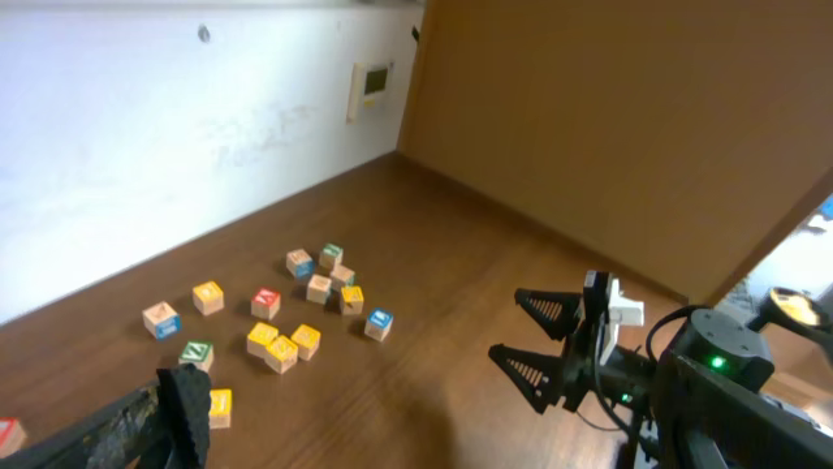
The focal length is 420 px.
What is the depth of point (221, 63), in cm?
60.8
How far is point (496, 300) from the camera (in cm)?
77.4
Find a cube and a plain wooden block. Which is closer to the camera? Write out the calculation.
Cube: at (206, 295), depth ≈ 59.8 cm
Plain wooden block: at (224, 392), depth ≈ 49.3 cm
Comparison: 49.3 < 59.8
Closer: plain wooden block
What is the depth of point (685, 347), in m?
0.380
